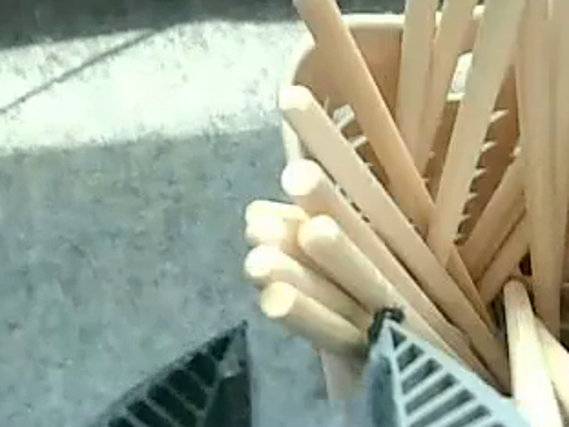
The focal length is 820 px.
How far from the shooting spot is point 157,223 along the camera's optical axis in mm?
316

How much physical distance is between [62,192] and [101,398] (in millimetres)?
84

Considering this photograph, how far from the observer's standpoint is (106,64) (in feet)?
1.140

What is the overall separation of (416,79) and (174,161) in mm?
179

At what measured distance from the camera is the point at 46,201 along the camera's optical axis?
12.74 inches

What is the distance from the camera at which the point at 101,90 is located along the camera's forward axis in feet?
1.123

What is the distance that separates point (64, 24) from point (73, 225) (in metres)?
0.095

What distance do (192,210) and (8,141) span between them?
0.084 m

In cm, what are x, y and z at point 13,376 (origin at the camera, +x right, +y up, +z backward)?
(-9.8, -5.9, -29.7)

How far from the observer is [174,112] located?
1.102 ft

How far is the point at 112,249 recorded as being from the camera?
313 mm

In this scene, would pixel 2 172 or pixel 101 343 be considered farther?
pixel 2 172

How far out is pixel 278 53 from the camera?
34.4cm

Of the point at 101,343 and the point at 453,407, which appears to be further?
the point at 101,343

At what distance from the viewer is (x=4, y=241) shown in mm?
319

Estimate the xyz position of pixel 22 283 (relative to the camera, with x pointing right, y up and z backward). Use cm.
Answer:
(-9.9, -2.7, -31.1)

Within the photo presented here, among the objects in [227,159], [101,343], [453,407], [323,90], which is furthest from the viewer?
[227,159]

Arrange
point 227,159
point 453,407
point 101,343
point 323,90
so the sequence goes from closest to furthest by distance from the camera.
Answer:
point 453,407
point 323,90
point 101,343
point 227,159

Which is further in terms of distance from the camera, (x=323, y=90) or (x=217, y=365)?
(x=323, y=90)

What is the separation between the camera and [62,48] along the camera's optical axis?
0.352 metres

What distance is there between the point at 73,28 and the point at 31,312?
12.7 cm

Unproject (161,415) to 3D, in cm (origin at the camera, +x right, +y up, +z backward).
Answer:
(-1.6, -2.7, -11.0)
